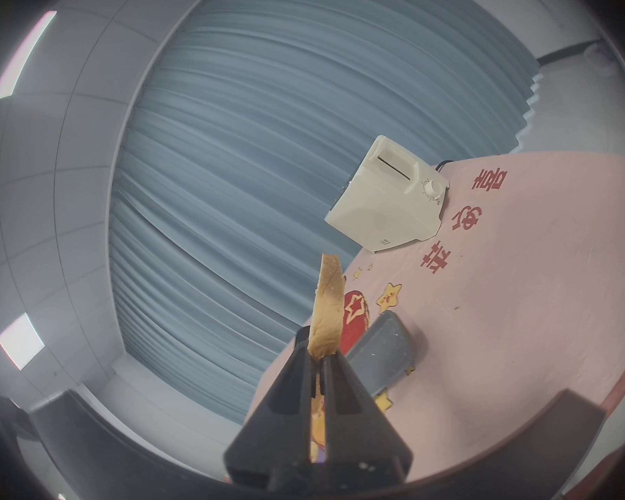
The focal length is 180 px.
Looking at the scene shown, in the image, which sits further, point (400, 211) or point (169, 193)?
point (169, 193)

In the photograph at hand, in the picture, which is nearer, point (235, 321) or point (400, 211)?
point (400, 211)

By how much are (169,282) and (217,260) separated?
61.3 cm

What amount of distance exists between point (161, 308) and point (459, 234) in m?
2.124

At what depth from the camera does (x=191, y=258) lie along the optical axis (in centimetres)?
116.3

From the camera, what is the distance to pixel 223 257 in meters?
1.122

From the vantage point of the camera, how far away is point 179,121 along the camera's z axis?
81.2cm

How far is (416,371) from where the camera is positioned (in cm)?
14.9

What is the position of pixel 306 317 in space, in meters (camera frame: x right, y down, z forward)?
(-0.047, 0.470, 1.206)

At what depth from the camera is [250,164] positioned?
892 mm

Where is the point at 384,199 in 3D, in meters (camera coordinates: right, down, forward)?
(0.105, -0.075, 0.248)

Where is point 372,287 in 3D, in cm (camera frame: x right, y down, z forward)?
(12.4, 7.8, 35.7)

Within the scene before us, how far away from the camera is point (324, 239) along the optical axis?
99.8cm

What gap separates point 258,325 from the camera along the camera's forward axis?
128.7 centimetres

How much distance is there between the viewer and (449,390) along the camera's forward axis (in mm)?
105

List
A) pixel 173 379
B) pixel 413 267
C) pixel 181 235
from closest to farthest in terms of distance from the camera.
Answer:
pixel 413 267, pixel 181 235, pixel 173 379

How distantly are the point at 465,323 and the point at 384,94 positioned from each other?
103.9 centimetres

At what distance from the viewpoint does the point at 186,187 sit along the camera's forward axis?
969mm

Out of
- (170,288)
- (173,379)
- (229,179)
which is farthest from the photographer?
(173,379)

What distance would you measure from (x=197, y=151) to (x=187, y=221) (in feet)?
1.493

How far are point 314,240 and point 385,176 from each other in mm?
769

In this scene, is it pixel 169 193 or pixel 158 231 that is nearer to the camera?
pixel 169 193

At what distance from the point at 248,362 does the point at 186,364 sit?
98.7 centimetres
